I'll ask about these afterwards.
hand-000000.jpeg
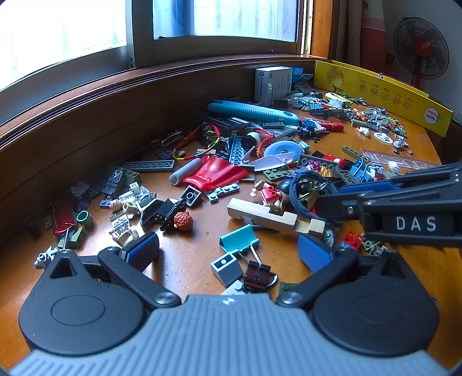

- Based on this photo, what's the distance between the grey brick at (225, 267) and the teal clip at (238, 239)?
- 0.027 metres
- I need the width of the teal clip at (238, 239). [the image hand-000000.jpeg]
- 0.017 metres
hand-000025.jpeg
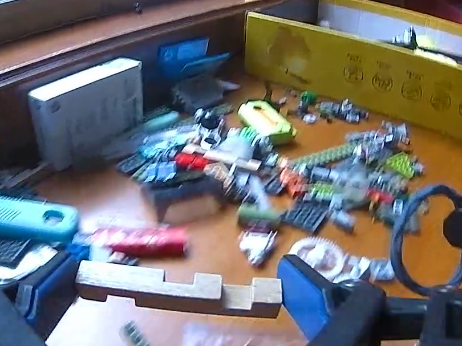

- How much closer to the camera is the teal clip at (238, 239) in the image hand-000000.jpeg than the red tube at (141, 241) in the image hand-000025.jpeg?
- 0.150 metres
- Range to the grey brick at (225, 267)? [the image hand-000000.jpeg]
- 0.131 metres
